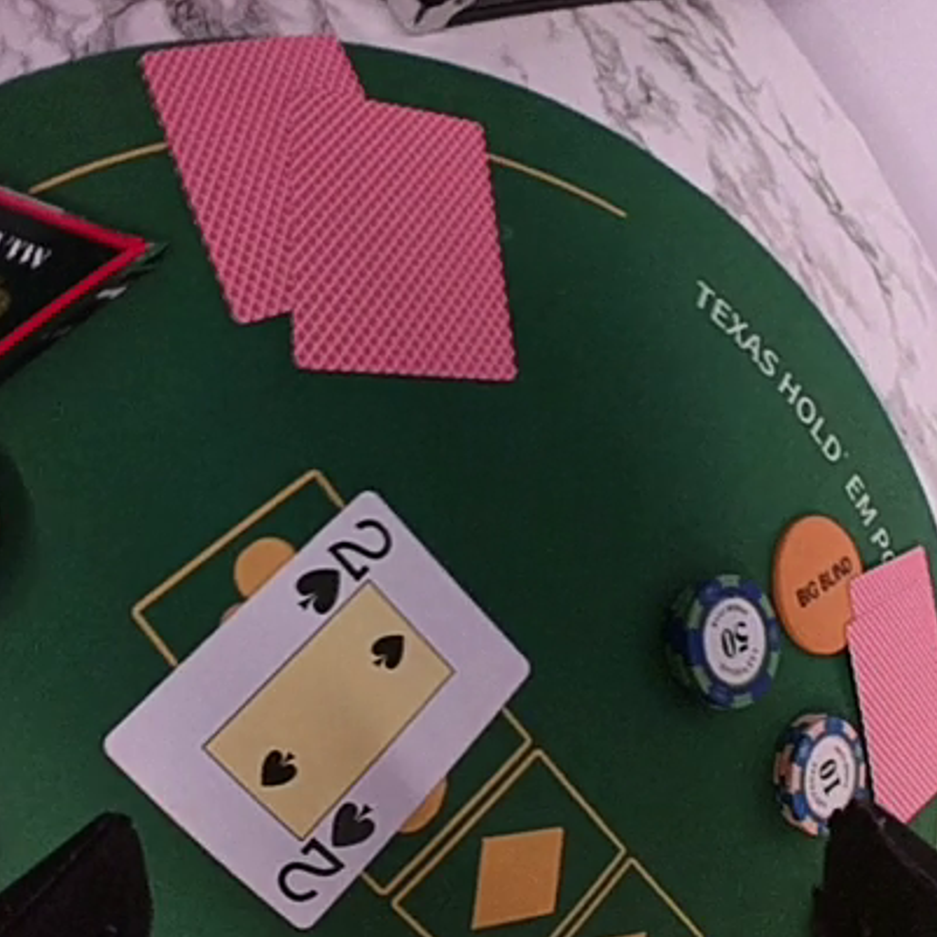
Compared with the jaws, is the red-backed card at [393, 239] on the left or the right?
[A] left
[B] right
[A]
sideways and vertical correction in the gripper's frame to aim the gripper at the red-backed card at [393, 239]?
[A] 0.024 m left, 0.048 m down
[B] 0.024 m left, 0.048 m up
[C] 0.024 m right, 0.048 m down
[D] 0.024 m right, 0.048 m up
[B]
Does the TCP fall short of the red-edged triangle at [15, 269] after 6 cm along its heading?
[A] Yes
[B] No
[A]
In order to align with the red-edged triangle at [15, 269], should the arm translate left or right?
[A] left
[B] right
[A]
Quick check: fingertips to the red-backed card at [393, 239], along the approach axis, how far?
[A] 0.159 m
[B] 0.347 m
[A]
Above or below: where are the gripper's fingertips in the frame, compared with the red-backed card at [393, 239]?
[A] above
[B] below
[B]
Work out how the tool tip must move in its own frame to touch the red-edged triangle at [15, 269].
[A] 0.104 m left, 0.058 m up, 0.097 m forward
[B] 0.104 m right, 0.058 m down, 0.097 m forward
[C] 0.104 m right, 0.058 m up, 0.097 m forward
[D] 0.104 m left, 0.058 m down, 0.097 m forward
[A]
